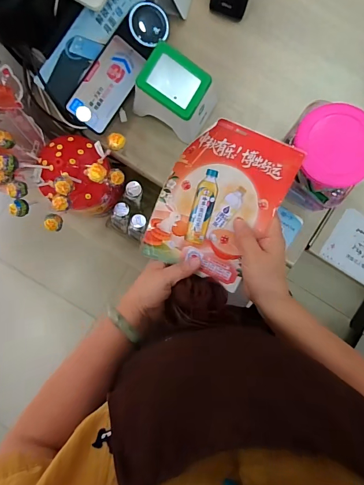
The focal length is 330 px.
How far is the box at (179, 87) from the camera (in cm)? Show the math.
Edges: (139, 73), (210, 115)
True size ~ 14.1 cm
Size in the image = sqrt((210 - 139)**2 + (115 - 73)**2) = 82 px
Distance = focal length * true size / size in the image = 330 * 14.1 / 82 = 56.7 cm
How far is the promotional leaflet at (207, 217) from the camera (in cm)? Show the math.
Edges: (237, 123), (165, 262)
True size ~ 20.8 cm
Size in the image = sqrt((237 - 165)**2 + (262 - 123)**2) = 157 px
Distance = focal length * true size / size in the image = 330 * 20.8 / 157 = 43.7 cm
